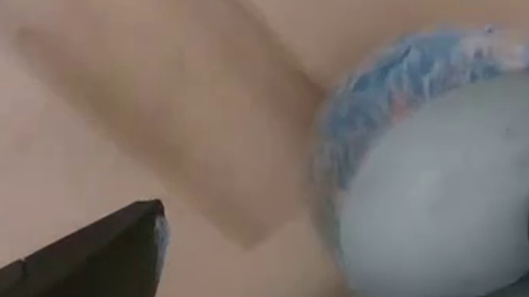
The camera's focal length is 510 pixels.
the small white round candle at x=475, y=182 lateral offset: 0.02 meters right
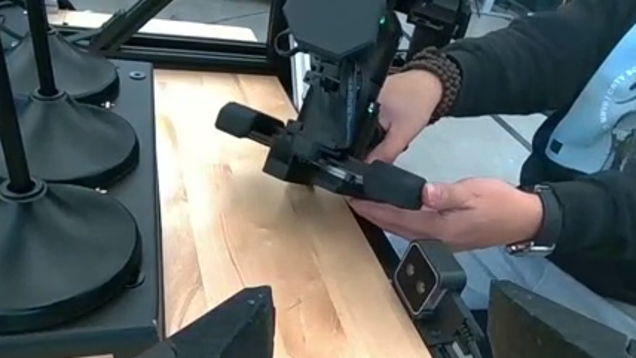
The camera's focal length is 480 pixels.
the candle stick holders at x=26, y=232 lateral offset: 0.11 meters left
